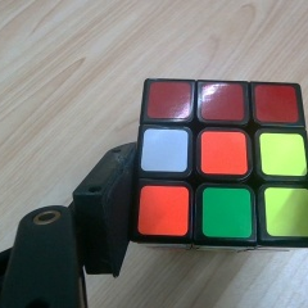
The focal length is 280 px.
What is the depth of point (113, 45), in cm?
19.8
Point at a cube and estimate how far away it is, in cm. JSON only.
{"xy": [222, 159], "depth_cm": 9.3}
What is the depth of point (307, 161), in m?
0.09
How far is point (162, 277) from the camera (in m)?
0.15
